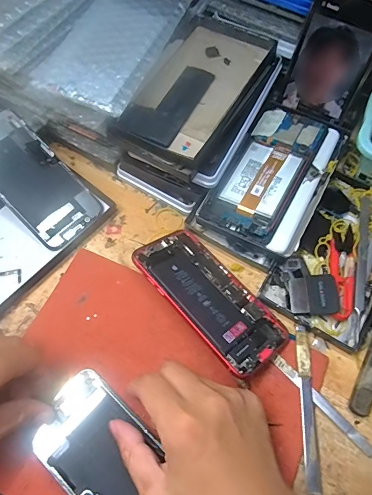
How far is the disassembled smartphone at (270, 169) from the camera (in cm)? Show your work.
Opposite edges: (296, 114), (230, 233)
True span across the line of sight ≈ 14.1 cm
Span in the image = √((296 - 230)² + (233 - 114)²) = 136 px
Focal length ≈ 380 px
Depth = focal length · true span / span in the image = 380 · 14.1 / 136 = 39.4 cm
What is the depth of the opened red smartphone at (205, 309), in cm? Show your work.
Opposite edges: (158, 239), (268, 361)
True span across the line of sight ≈ 15.0 cm
Span in the image = √((268 - 158)² + (361 - 239)²) = 164 px
Depth = focal length · true span / span in the image = 380 · 15.0 / 164 = 34.8 cm
